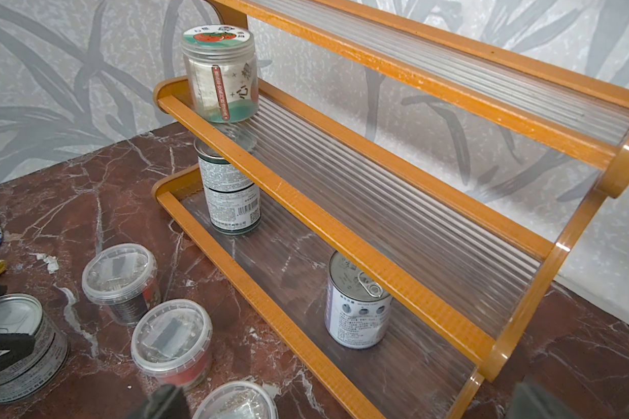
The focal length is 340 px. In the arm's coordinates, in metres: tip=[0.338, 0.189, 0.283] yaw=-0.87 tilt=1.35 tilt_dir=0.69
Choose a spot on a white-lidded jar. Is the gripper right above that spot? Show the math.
White-lidded jar: at (174, 330)
Going straight down, the gripper lands: below the picture
Gap right in the picture ≈ -0.157 m
Gap up in the picture ≈ 0.143 m
Picture right, in the arm's axes = (cos(yaw), sin(yaw)) = (cos(-0.87), sin(-0.87)) = (0.645, -0.764)
Picture up, in the arm's axes = (-sin(yaw), cos(yaw)) = (0.764, 0.645)
Move = gap right * picture right + gap up * picture up = -0.157 * (0.645, -0.764) + 0.143 * (0.764, 0.645) = (0.008, 0.212) m
New position = tip + move = (0.338, 0.189) + (0.008, 0.212) = (0.346, 0.401) m
Length of the move = sqrt(0.008^2 + 0.212^2) = 0.212 m
Lined up (within 0.02 m)? 0.212 >= 0.02, so no
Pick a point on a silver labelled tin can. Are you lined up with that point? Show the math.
Silver labelled tin can: at (357, 305)
Going straight down, the gripper lands: below the picture
Gap right in the picture ≈ 0.020 m
Gap up in the picture ≈ 0.160 m
Picture right, in the arm's axes = (cos(yaw), sin(yaw)) = (cos(-0.87), sin(-0.87)) = (0.645, -0.764)
Picture up, in the arm's axes = (-sin(yaw), cos(yaw)) = (0.764, 0.645)
Move = gap right * picture right + gap up * picture up = 0.020 * (0.645, -0.764) + 0.160 * (0.764, 0.645) = (0.135, 0.088) m
New position = tip + move = (0.338, 0.189) + (0.135, 0.088) = (0.473, 0.277) m
Length of the move = sqrt(0.135^2 + 0.088^2) = 0.161 m
Lined up (within 0.02 m)? 0.161 >= 0.02, so no
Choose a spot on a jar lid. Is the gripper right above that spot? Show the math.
Jar lid: at (117, 273)
Going straight down, the gripper lands: below the picture
Gap right in the picture ≈ -0.241 m
Gap up in the picture ≈ 0.202 m
Picture right, in the arm's axes = (cos(yaw), sin(yaw)) = (cos(-0.87), sin(-0.87)) = (0.645, -0.764)
Picture up, in the arm's axes = (-sin(yaw), cos(yaw)) = (0.764, 0.645)
Move = gap right * picture right + gap up * picture up = -0.241 * (0.645, -0.764) + 0.202 * (0.764, 0.645) = (-0.001, 0.314) m
New position = tip + move = (0.338, 0.189) + (-0.001, 0.314) = (0.337, 0.503) m
Length of the move = sqrt((-0.001)^2 + 0.314^2) = 0.314 m
Lined up (within 0.02 m)? 0.314 >= 0.02, so no
